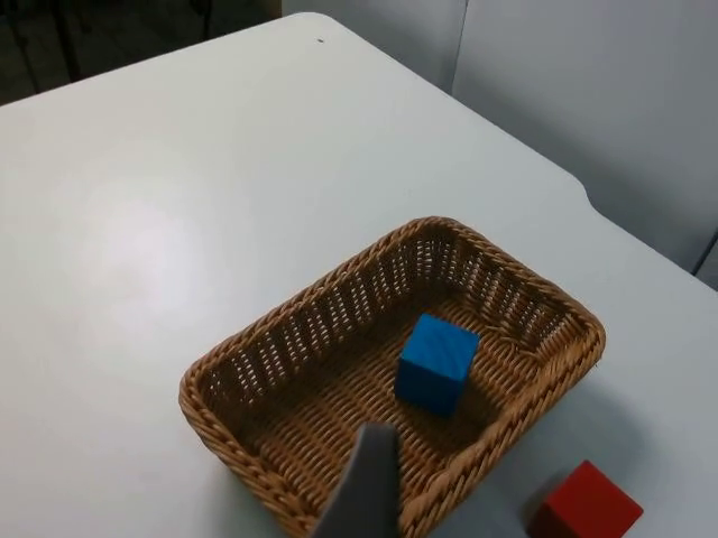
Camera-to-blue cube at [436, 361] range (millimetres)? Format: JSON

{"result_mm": 509}

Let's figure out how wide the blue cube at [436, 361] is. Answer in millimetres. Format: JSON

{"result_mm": 53}

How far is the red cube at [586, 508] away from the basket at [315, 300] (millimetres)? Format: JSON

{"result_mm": 245}

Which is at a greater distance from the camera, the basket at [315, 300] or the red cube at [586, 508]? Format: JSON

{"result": "basket"}

